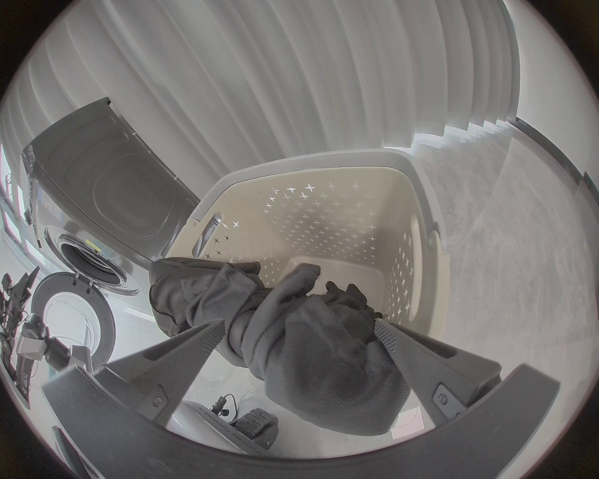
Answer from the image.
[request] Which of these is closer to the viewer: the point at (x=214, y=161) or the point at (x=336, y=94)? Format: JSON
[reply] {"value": "point at (x=336, y=94)"}
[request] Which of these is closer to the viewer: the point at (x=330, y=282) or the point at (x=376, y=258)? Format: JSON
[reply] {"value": "point at (x=376, y=258)"}
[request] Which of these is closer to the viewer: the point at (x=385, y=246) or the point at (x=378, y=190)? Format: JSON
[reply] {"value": "point at (x=378, y=190)"}
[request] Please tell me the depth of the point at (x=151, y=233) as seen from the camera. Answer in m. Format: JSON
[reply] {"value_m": 0.392}
